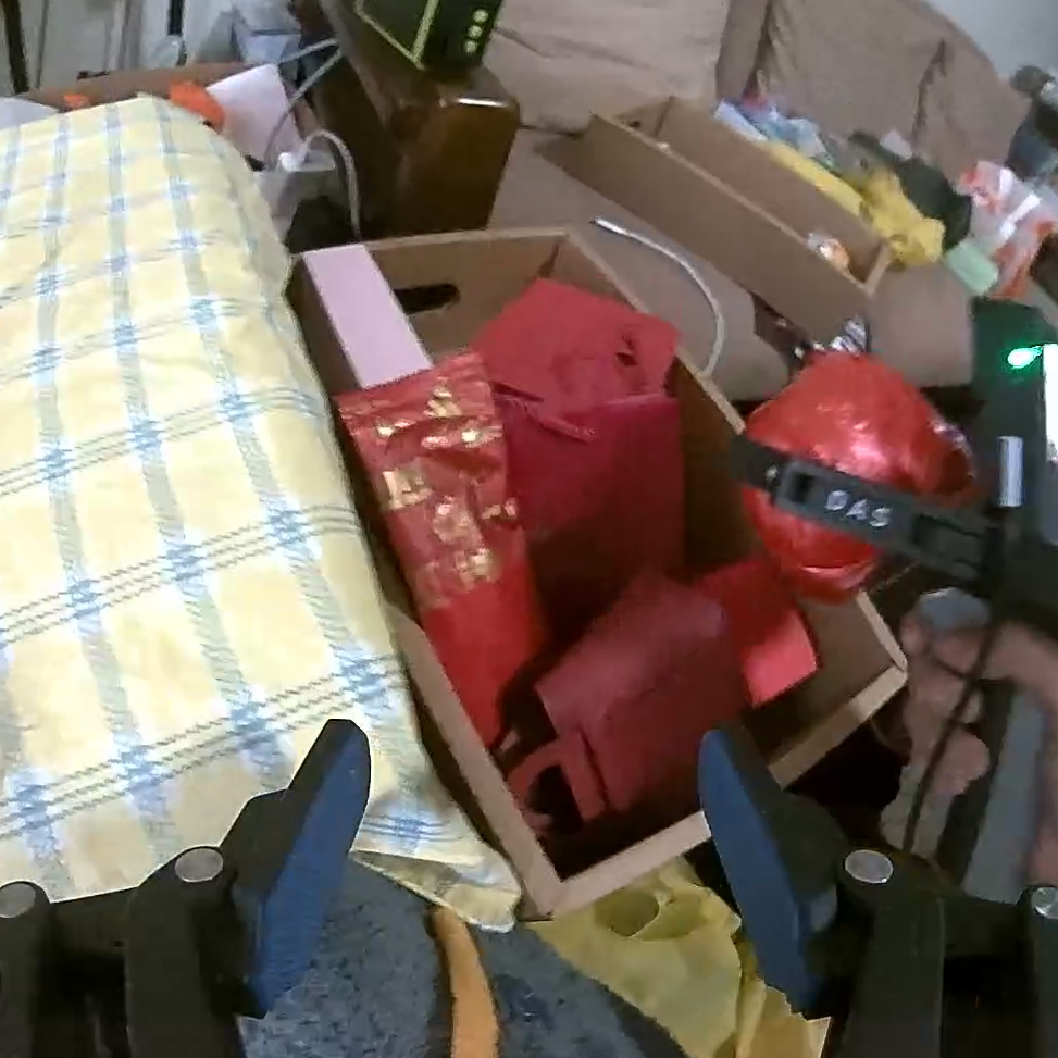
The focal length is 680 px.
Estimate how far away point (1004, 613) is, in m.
0.168
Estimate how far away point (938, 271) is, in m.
1.041
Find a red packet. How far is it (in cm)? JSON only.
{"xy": [431, 442], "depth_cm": 27.1}
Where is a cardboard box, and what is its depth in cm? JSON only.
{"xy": [667, 162], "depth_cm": 63.8}
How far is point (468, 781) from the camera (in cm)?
24.0
